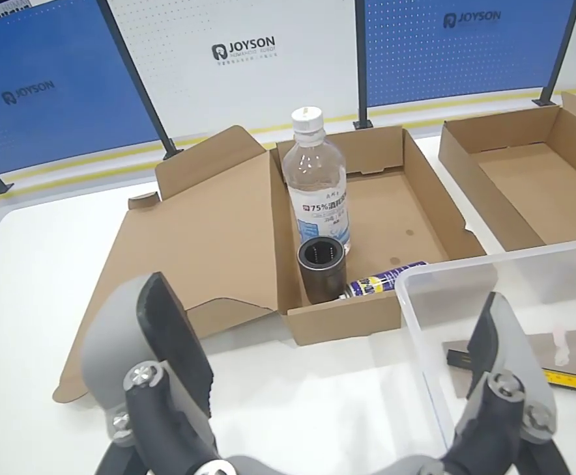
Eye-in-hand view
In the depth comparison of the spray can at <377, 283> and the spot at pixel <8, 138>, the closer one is the spray can at <377, 283>.
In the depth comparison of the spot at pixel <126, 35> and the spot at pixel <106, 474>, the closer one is the spot at pixel <106, 474>.
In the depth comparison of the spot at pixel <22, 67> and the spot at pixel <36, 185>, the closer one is the spot at pixel <22, 67>.
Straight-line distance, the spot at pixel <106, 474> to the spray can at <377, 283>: 0.3 m.
